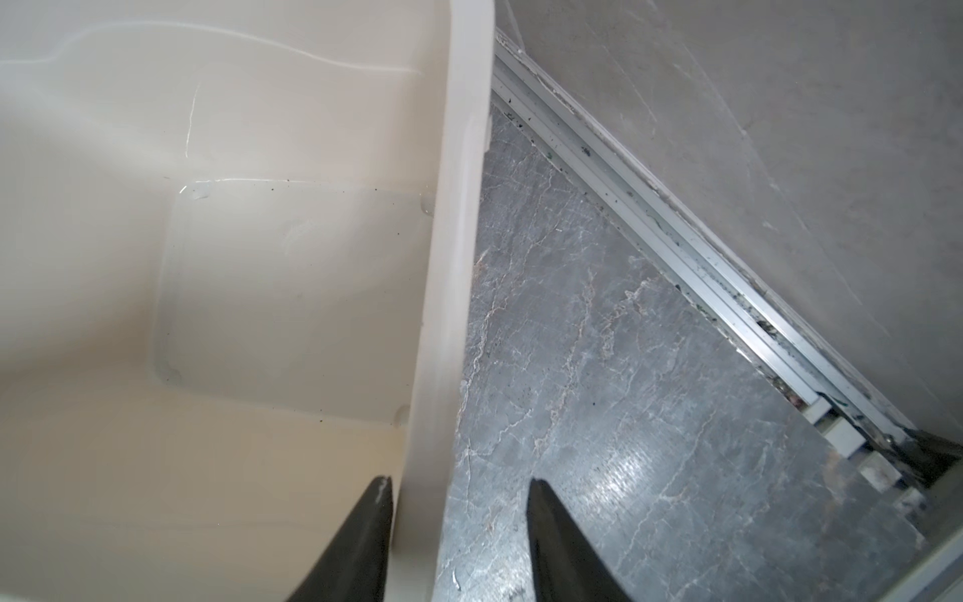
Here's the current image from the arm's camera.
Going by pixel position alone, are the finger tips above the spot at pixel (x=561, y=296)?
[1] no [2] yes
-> [1]
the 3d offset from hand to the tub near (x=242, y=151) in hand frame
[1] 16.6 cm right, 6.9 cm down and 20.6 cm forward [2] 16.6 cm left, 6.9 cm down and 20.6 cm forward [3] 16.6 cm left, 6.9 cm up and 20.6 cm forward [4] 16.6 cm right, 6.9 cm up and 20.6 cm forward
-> [3]
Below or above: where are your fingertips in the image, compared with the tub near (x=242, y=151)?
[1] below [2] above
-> [1]
